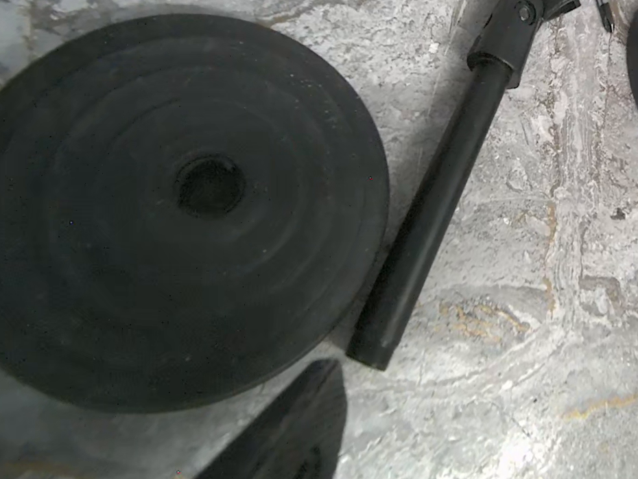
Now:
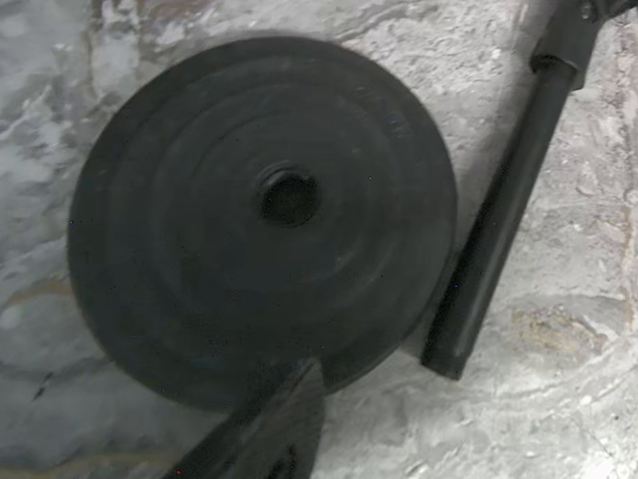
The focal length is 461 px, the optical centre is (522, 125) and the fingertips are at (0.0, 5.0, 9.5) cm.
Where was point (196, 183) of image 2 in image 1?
[103, 168]
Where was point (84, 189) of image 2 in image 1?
out of view
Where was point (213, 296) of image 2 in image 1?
[120, 290]
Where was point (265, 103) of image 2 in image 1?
[186, 86]
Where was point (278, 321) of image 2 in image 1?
[194, 315]
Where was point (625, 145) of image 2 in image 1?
[554, 143]
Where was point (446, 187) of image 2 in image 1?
[379, 178]
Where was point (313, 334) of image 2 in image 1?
[234, 328]
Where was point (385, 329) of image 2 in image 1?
[310, 321]
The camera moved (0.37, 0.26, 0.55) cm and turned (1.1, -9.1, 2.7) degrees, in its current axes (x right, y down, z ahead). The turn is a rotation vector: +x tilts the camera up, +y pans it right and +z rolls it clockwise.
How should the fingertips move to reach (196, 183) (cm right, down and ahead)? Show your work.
In image 1: (103, 168)
Lens distortion: small
With the camera's turn undone = (103, 168) rotated by (-1.1, 9.1, -2.7) degrees = (222, 187)
Disparity in x = 222 - 196 = 26 px
Pixels from centre = 222 - 522 = -300 px
Depth = (focal length × move right - pixels from centre × move ahead) / disparity = (461 × 0.37 - (-300) × 0.55) / 26 = (170.57 - (-165)) / 26 = 335.57 / 26 = 12.9 cm
Right of the camera = (x - centre x) × depth / focal length = (196 - 522) × 12.9 / 461 = -9.1 cm
Down from the camera = (y - centre y) × depth / focal length = (183 - 125) × 12.9 / 461 = 1.6 cm
From the fingertips = (right, down, depth) - fingertips = (-9.1, 1.6, 12.9) - (0.0, 5.0, 9.5) = (-9.1, -3.4, 3.4) cm
Between the fingers? no
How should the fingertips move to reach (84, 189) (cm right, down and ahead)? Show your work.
In image 1: out of view, so can't triangulate
Estimated depth ≈ 12.4 cm
Right of the camera = (x - centre x) × depth / focal length = (84 - 522) × 12.4 / 461 = -11.8 cm
Down from the camera = (y - centre y) × depth / focal length = (189 - 125) × 12.4 / 461 = 1.7 cm
From the fingertips = (right, down, depth) - fingertips = (-11.8, 1.7, 12.4) - (0.0, 5.0, 9.5) = (-11.8, -3.3, 2.9) cm
Between the fingers? no
